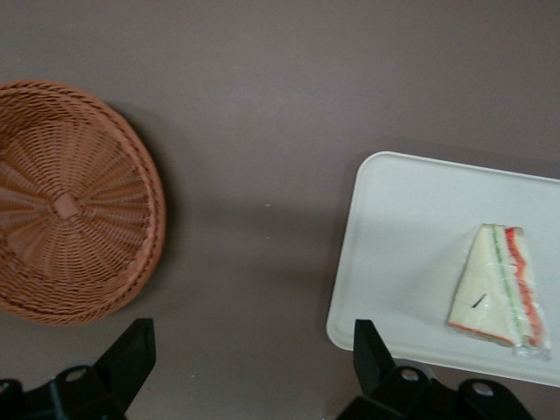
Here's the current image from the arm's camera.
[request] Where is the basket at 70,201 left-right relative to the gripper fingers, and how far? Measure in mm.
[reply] Left: 260 mm
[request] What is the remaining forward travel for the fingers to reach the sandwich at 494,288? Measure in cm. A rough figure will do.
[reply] 20 cm
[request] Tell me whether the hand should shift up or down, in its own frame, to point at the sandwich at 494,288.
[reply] Down
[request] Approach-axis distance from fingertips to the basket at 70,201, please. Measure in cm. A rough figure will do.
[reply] 28 cm
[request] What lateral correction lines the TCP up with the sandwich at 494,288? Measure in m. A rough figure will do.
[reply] Right: 0.25 m
